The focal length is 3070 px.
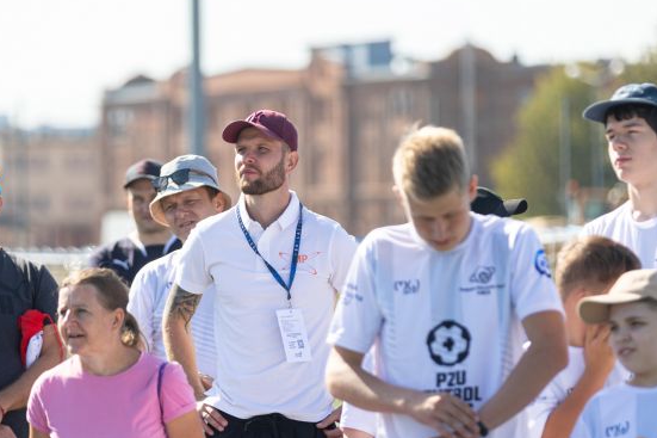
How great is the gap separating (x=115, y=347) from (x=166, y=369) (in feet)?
0.63

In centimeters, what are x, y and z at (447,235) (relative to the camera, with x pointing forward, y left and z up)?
(883, -34, -5)

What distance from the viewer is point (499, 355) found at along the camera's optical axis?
8.90m

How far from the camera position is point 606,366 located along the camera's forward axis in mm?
9494

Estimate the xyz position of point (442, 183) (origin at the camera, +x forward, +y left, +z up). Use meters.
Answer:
(8.62, -0.32, 0.10)

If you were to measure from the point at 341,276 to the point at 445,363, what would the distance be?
3882mm

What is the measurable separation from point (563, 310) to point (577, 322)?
74cm

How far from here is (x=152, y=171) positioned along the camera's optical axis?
18356 millimetres

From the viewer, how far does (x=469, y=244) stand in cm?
898

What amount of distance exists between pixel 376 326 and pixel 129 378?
1530mm

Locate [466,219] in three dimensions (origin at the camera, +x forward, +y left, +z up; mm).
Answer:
(8901, -401, 0)

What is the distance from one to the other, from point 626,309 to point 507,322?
35 cm

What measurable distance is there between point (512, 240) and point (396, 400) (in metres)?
0.61

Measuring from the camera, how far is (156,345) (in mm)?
15131

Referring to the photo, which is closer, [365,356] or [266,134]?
[365,356]

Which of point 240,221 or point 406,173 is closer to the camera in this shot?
point 406,173

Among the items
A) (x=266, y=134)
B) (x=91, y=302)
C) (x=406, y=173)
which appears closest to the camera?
(x=406, y=173)

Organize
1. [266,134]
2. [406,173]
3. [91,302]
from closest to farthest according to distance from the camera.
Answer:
1. [406,173]
2. [91,302]
3. [266,134]

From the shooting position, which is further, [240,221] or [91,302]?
[240,221]

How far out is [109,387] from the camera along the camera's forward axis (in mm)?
10366

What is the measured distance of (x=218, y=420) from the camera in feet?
41.8

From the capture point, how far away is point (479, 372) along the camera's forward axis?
889 cm

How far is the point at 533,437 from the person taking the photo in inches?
389
